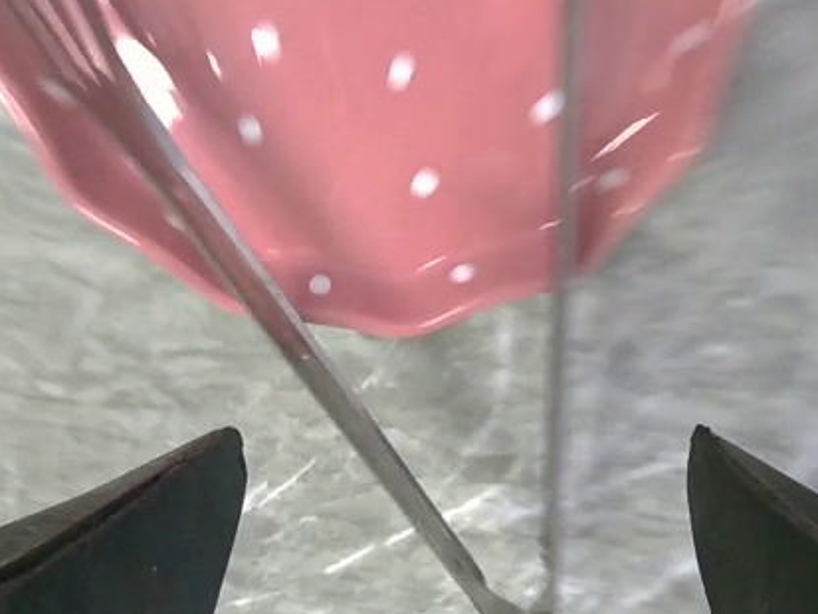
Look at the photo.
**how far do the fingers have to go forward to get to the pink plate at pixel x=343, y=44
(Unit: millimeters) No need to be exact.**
Counting only the direction the gripper points, the pink plate is ahead of the jaw tips by 113 mm.

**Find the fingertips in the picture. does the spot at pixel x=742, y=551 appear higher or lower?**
In the picture, the spot at pixel x=742, y=551 appears lower than the fingertips.

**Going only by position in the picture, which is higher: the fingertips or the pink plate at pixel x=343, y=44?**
The pink plate at pixel x=343, y=44 is higher in the picture.

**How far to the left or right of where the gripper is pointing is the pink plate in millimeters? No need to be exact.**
To line the gripper up with the pink plate, it needs to move 34 mm to the left.

